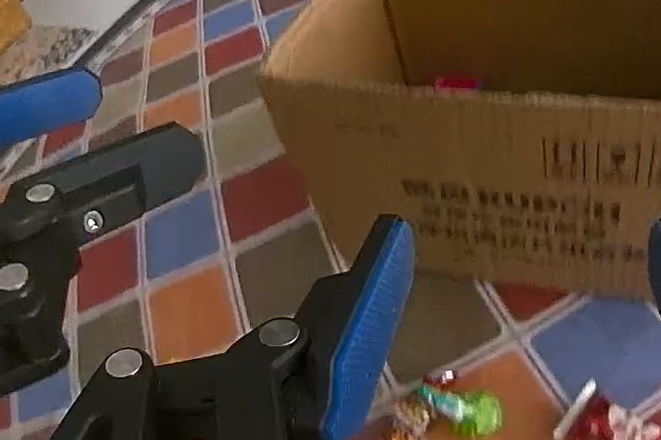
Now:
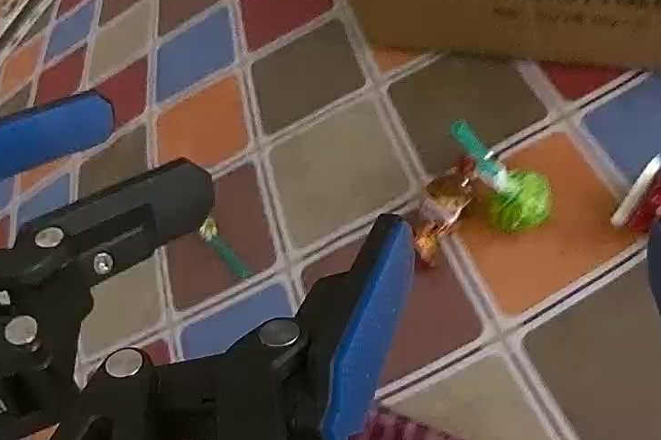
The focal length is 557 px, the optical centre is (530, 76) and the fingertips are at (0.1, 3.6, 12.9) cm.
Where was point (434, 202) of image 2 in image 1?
[403, 413]
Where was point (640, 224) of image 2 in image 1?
[576, 437]
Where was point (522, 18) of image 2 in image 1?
[478, 255]
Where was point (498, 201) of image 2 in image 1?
[458, 422]
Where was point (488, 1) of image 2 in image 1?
[447, 241]
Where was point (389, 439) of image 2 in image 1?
out of view
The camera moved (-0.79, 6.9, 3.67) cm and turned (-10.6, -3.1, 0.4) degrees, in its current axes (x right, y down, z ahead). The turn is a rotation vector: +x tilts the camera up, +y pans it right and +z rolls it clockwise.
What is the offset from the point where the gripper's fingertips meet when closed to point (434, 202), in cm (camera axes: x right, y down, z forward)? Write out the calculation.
Match in image 1: (403, 413)
Lens distortion: too large to triangulate
Depth: about 22.5 cm
Right of the camera: about -4.0 cm
Down from the camera: about 5.2 cm
Offset = (right, down, depth) - fingertips = (-4.0, 5.2, 22.5) - (0.1, 3.6, 12.9) = (-4.1, 1.6, 9.6) cm
Between the fingers? no
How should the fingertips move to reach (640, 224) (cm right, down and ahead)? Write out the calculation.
Match in image 1: (576, 437)
Lens distortion: too large to triangulate
Depth: about 21.2 cm
Right of the camera: about 4.4 cm
Down from the camera: about 5.9 cm
Offset = (right, down, depth) - fingertips = (4.4, 5.9, 21.2) - (0.1, 3.6, 12.9) = (4.3, 2.3, 8.3) cm
Between the fingers? no
